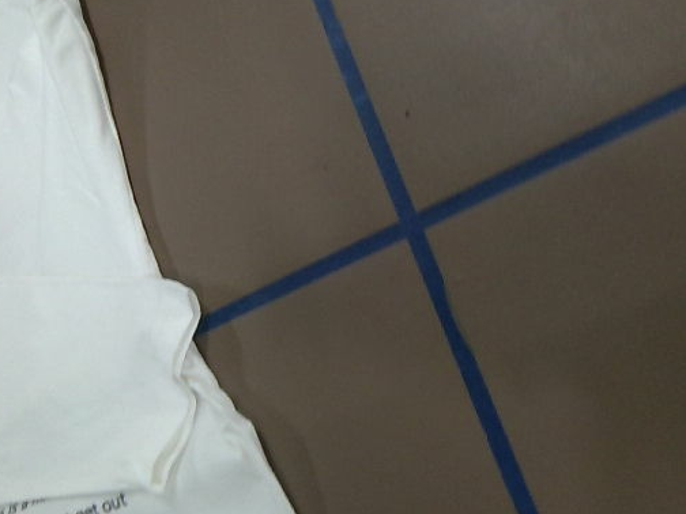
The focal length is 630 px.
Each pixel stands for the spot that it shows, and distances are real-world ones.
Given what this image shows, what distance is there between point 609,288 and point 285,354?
0.570ft

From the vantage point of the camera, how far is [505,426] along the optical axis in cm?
29.8

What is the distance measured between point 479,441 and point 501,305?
0.221 feet

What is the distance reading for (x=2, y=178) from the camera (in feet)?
1.503

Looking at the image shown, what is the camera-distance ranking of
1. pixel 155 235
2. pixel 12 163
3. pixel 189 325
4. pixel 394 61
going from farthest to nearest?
pixel 12 163 → pixel 155 235 → pixel 189 325 → pixel 394 61

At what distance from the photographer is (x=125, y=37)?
0.425 m

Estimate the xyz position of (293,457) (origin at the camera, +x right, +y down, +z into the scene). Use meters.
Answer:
(-0.027, 0.110, 0.344)

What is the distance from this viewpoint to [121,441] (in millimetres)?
386

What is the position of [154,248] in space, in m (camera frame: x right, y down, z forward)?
(-0.117, -0.005, 0.397)

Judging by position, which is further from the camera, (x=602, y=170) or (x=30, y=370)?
(x=30, y=370)

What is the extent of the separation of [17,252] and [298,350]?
22.7 centimetres

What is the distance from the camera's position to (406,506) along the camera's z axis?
12.39 inches

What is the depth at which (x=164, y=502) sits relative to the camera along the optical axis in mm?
370

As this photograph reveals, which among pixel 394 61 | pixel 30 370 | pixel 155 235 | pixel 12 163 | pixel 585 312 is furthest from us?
pixel 12 163

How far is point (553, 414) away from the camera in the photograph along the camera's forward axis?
289 mm

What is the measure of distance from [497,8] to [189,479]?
30.6cm

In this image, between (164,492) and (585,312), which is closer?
(585,312)

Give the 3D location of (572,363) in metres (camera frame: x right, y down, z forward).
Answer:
(0.107, 0.050, 0.288)

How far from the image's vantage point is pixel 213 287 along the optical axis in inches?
14.82

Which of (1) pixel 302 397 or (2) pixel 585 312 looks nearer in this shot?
(2) pixel 585 312

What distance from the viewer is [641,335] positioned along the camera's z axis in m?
0.277

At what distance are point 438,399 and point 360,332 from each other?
5.4 cm
